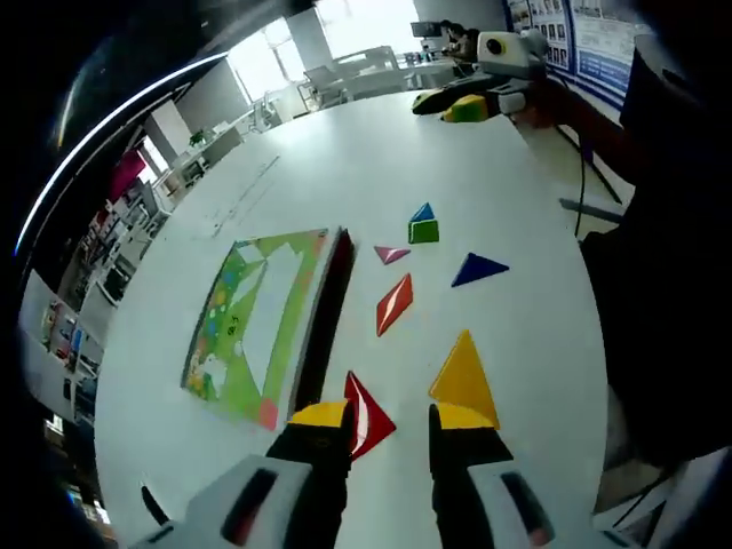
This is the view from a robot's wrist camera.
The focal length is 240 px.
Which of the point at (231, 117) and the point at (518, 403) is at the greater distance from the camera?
point at (231, 117)

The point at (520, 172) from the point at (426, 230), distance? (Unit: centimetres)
18.7

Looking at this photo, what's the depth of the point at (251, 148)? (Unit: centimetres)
72.4

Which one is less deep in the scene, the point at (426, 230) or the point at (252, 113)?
point at (426, 230)

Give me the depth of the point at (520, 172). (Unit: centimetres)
27.5

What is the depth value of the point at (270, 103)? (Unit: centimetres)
273.3

